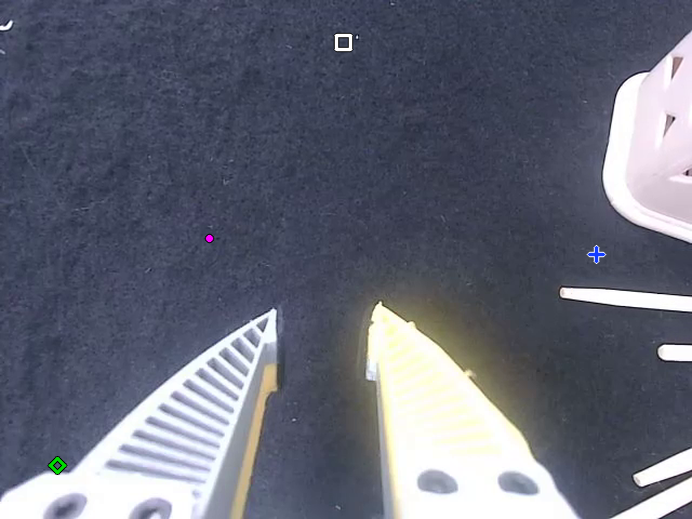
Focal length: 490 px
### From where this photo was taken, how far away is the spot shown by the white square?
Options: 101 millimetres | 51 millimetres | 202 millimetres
202 millimetres

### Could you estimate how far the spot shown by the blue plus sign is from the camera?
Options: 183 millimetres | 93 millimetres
183 millimetres

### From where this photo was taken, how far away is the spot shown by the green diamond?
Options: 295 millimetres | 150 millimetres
150 millimetres

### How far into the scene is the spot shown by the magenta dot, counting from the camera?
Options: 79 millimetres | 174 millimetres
174 millimetres

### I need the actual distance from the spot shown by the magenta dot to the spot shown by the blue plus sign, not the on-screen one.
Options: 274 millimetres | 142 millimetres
142 millimetres

